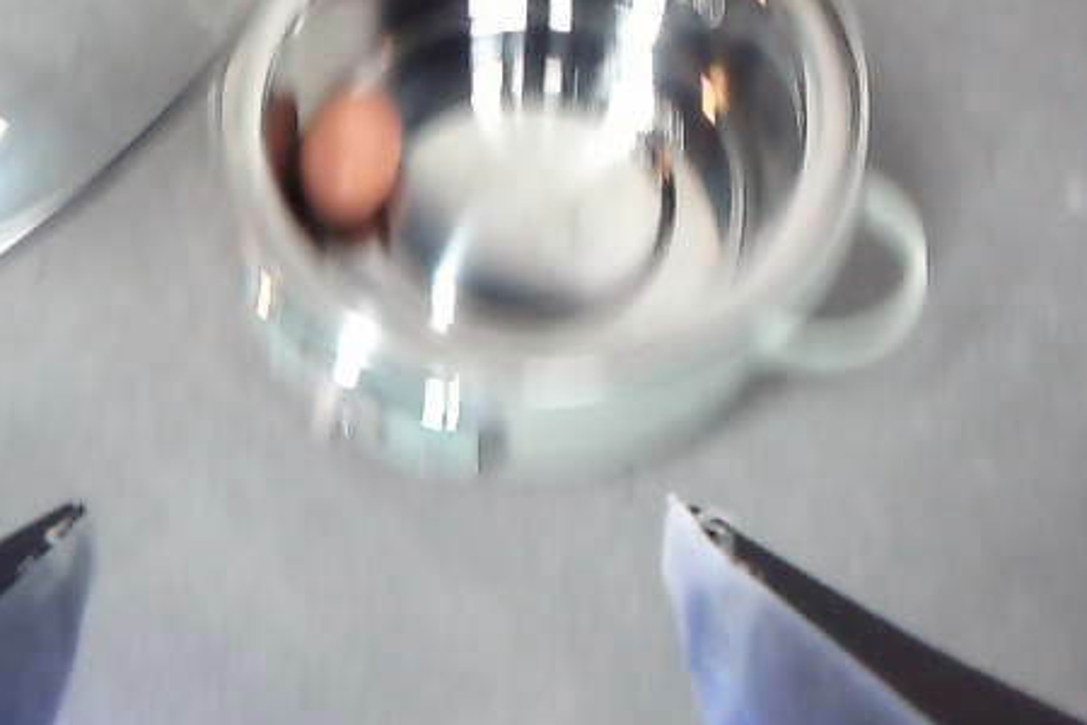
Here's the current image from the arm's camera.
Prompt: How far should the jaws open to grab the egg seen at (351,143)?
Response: Approximately 42 millimeters.

